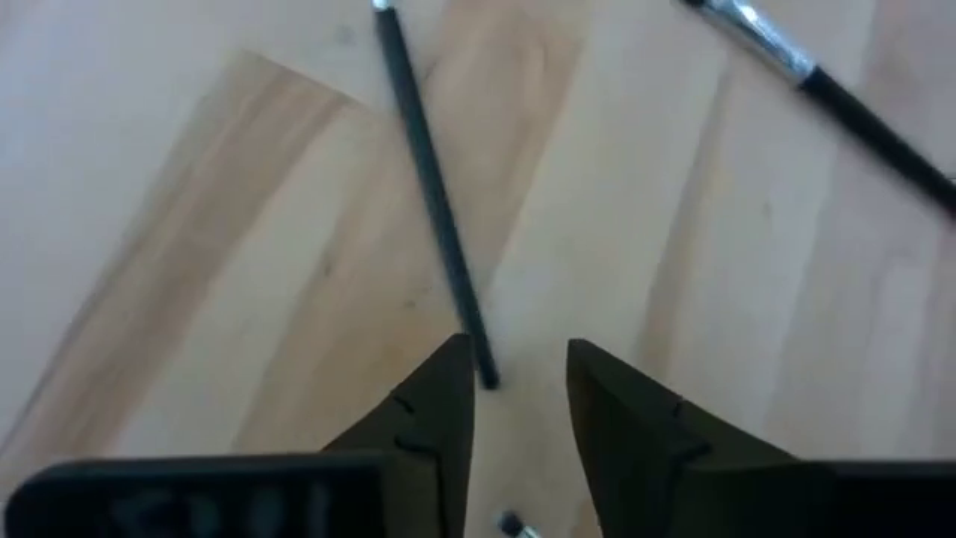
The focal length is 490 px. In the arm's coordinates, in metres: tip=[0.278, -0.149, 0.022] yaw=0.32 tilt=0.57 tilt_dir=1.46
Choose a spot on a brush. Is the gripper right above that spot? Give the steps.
Brush: at (435, 211)
Going straight down, the gripper lands at: (506, 357)
Offset right in the image: about -0.019 m
Offset up in the image: about 0.037 m
Image right, in the arm's axes = (cos(yaw), sin(yaw)) = (cos(0.32), sin(0.32)) = (0.949, 0.315)
Image up, in the arm's axes = (-sin(yaw), cos(yaw)) = (-0.315, 0.949)
Move = offset right * image right + offset up * image up = -0.019 * (0.949, 0.315) + 0.037 * (-0.315, 0.949) = (-0.030, 0.029) m
Goal = tip + move = (0.278, -0.149) + (-0.030, 0.029) = (0.248, -0.120) m
Length of the move = sqrt((-0.030)^2 + 0.029^2) = 0.042 m
Lined up (within 0.02 m)? 0.042 >= 0.02, so no
